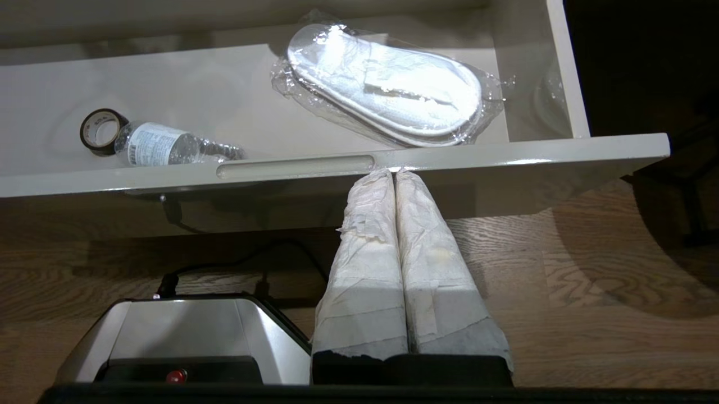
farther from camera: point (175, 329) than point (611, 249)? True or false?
false
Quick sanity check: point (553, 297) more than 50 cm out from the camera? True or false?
true
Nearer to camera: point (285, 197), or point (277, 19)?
point (285, 197)
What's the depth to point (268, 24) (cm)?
54.6 cm
